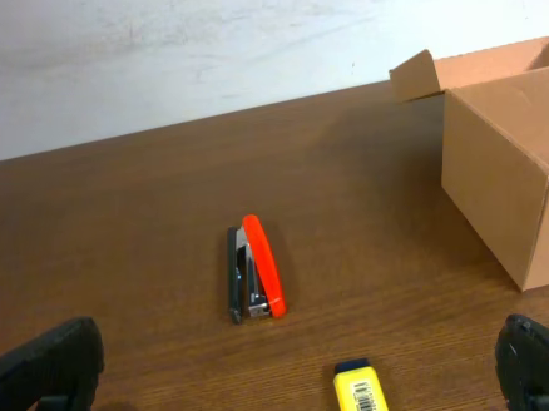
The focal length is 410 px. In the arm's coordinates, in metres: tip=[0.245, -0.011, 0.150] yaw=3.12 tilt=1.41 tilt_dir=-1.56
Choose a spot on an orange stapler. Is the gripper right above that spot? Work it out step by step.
Orange stapler: at (253, 267)
Spot straight below the gripper: below the image
Gap right in the image ≈ -0.063 m
Gap up in the image ≈ 0.167 m
Image right, in the arm's axes = (cos(yaw), sin(yaw)) = (cos(3.12), sin(3.12)) = (-1.000, 0.022)
Image up, in the arm's axes = (-sin(yaw), cos(yaw)) = (-0.022, -1.000)
Move = gap right × image right + gap up × image up = -0.063 × (-1.000, 0.022) + 0.167 × (-0.022, -1.000) = (0.059, -0.168) m
Target = tip + move = (0.245, -0.011) + (0.059, -0.168) = (0.304, -0.179) m
Length of the move = √(0.059² + (-0.168)²) = 0.178 m
Lined up (within 0.02 m)? 0.178 ≥ 0.02, so no
